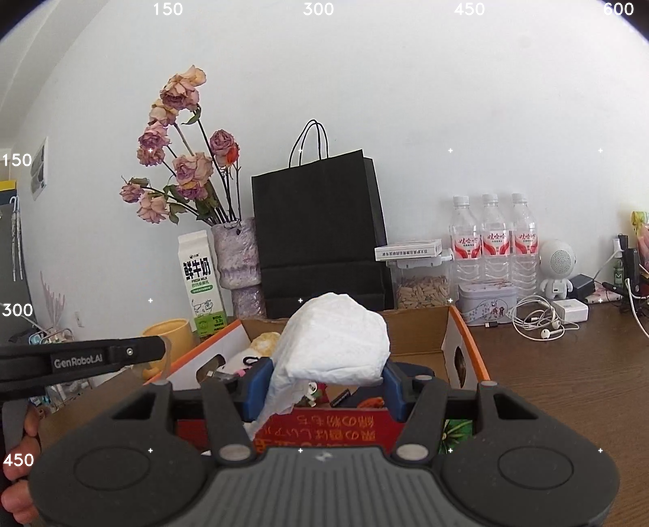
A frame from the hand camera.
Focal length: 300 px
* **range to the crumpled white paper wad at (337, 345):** 12.6 cm.
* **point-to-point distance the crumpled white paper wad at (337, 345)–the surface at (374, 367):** 1.8 cm.
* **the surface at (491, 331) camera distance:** 44.3 cm.
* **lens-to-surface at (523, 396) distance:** 26.3 cm.
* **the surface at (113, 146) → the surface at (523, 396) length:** 137.7 cm.
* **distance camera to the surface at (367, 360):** 12.3 cm.
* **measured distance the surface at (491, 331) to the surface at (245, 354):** 38.5 cm.
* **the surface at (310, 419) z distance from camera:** 21.4 cm.
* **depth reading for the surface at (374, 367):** 12.1 cm.
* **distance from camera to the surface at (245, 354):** 38.3 cm.
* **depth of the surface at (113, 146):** 85.5 cm.
